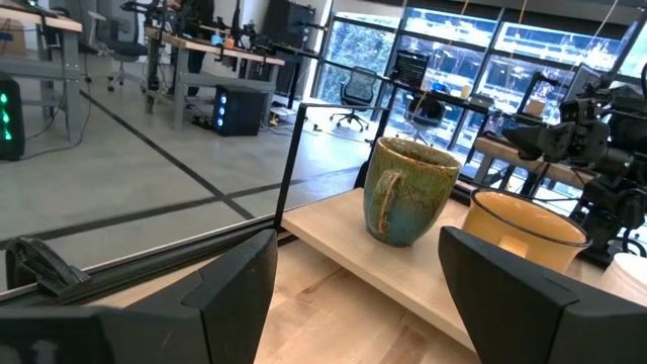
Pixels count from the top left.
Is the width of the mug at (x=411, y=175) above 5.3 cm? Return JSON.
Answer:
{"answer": true}
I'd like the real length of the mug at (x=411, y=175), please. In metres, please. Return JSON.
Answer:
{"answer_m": 0.135}
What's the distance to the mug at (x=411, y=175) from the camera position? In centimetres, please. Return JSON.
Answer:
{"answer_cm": 33.7}
